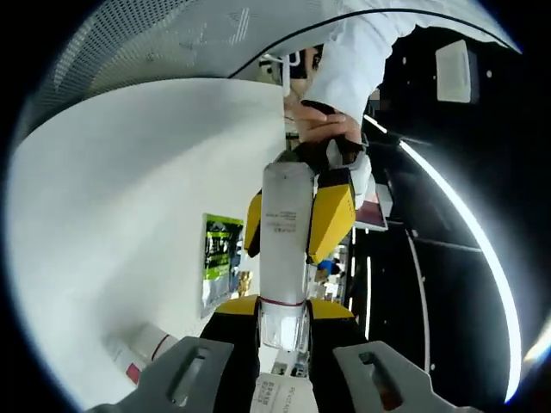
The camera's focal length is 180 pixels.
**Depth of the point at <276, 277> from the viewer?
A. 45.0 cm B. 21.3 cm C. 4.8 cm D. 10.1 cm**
D

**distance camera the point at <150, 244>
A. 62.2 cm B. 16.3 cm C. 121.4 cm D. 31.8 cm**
B

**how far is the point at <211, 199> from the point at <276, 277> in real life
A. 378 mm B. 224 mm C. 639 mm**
B

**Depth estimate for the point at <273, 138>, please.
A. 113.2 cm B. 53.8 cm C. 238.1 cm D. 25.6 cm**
B

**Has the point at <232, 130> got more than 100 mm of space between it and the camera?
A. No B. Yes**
B

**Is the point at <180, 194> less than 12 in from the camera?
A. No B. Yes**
B

